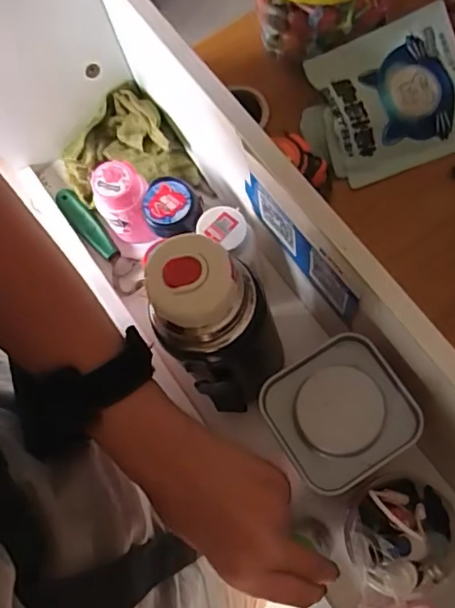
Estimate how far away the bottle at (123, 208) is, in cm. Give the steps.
Edge pixels: (114, 160), (130, 245)
Real size across the line of sight: about 7.9 cm
Size in pixels = sqrt((130 - 114)^2 + (245 - 160)^2) = 86 px
Focal length: about 540 px
Distance = focal length * real size / size in pixels = 540 * 7.9 / 86 = 49.6 cm
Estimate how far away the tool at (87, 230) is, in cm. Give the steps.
Edge pixels: (59, 190), (113, 260)
Real size across the line of sight: about 8.6 cm
Size in pixels = sqrt((113 - 59)^2 + (260 - 190)^2) = 88 px
Distance = focal length * real size / size in pixels = 540 * 8.6 / 88 = 52.8 cm
